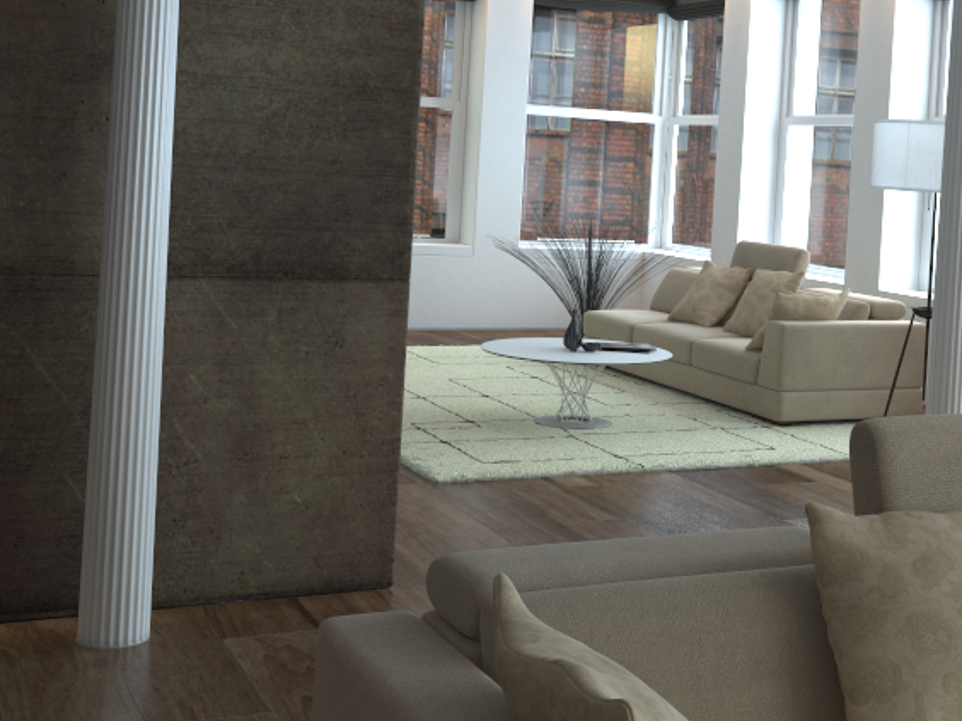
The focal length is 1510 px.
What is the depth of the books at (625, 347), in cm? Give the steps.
Edges: (594, 345), (654, 349)
Actual size ≈ 32.6 cm
Size in the image = √((654 − 594)² + (349 − 345)²) = 60 px
Depth = focal length × actual size ÷ size in the image = 1510 × 32.6 ÷ 60 = 820.4 cm
